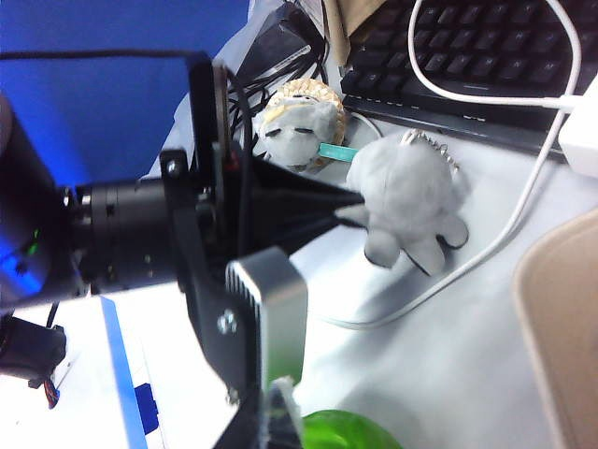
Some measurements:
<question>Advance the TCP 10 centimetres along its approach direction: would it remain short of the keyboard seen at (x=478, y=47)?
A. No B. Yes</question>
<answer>B</answer>
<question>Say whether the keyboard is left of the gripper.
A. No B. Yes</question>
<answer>A</answer>
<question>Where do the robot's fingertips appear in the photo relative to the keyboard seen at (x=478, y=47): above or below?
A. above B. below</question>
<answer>B</answer>
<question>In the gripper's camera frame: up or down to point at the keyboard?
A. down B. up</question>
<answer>B</answer>
